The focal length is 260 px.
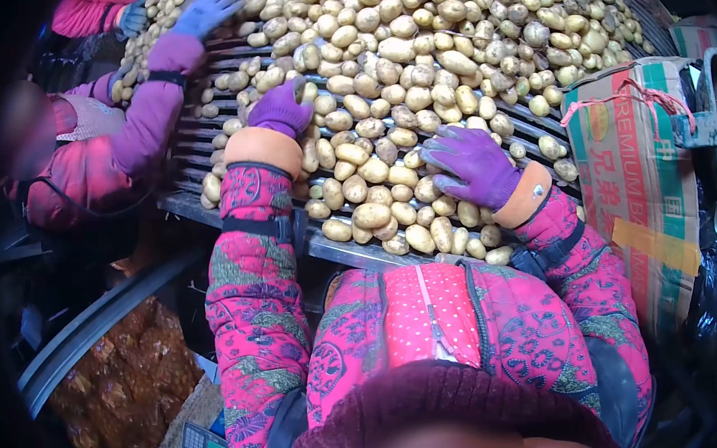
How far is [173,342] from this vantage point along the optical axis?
136.7cm

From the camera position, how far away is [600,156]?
0.245 meters

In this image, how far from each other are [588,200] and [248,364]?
1.808 feet

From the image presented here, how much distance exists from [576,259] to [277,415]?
0.389 metres

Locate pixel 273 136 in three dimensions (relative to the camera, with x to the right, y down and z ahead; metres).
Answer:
(-0.102, -0.103, 0.285)

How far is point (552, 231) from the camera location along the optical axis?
26.2cm

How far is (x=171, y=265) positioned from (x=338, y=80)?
94.2 centimetres

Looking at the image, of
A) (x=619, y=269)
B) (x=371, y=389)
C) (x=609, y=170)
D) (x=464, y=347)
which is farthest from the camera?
(x=609, y=170)

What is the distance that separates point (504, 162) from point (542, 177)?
59mm

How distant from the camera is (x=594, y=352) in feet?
0.438

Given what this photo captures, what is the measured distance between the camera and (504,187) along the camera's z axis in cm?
29.1

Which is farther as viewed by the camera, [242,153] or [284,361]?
[242,153]

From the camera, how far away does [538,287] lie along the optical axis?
212 mm

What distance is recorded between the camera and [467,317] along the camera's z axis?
0.208 meters

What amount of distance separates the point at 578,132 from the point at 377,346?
436mm

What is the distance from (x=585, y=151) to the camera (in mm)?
286

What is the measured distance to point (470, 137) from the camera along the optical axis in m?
0.316

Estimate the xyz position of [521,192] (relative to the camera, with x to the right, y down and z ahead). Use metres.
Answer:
(0.195, -0.040, 0.267)

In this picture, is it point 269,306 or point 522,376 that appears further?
point 269,306

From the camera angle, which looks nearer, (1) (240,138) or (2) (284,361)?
(2) (284,361)

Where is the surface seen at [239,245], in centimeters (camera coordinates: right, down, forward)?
(-13.5, 2.3, 27.3)

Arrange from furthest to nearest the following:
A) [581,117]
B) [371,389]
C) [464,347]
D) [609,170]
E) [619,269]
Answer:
1. [581,117]
2. [609,170]
3. [619,269]
4. [464,347]
5. [371,389]

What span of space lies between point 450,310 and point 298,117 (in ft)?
0.981
